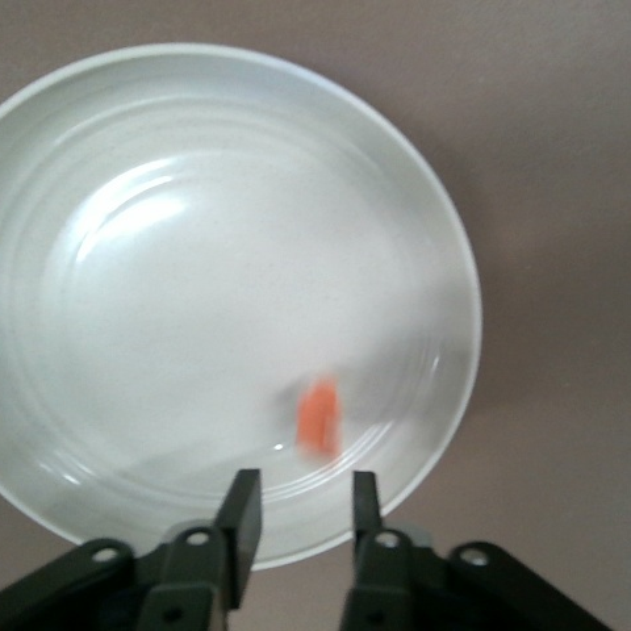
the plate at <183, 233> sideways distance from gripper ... Left 5 centimeters.
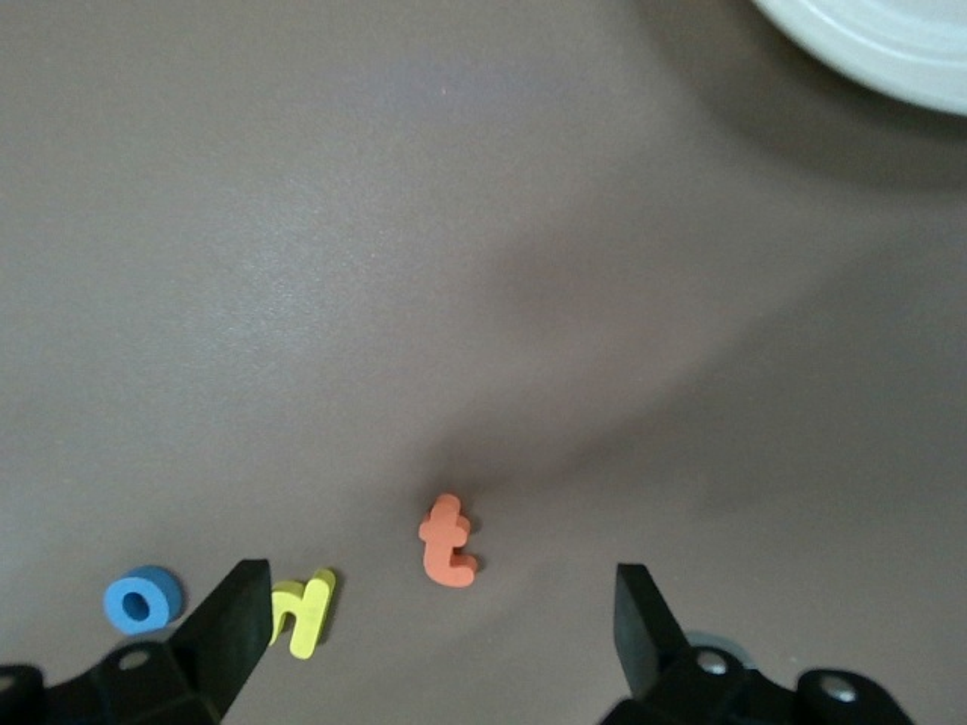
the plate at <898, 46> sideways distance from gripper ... Right 12 centimeters.
